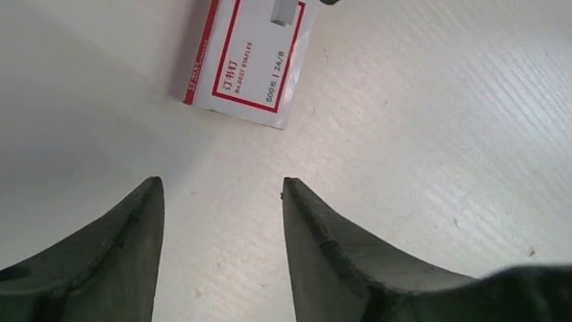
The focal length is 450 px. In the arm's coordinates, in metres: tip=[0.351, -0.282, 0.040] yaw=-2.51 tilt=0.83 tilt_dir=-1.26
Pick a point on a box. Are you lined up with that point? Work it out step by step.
Box: at (263, 7)
Going straight down, the gripper lands at: (199, 174)
Error right in the picture ≈ 0.022 m
Error up in the picture ≈ 0.063 m
Picture right, in the arm's axes = (cos(yaw), sin(yaw)) = (cos(-2.51), sin(-2.51)) = (-0.807, -0.590)
Picture up, in the arm's axes = (-sin(yaw), cos(yaw)) = (0.590, -0.807)
Move = error right × picture right + error up × picture up = 0.022 × (-0.807, -0.590) + 0.063 × (0.590, -0.807) = (0.019, -0.064) m
New position = tip + move = (0.351, -0.282) + (0.019, -0.064) = (0.370, -0.346) m
Distance to move = √(0.019² + (-0.064)²) = 0.067 m
Lined up (within 0.02 m)? 0.067 ≥ 0.02, so no
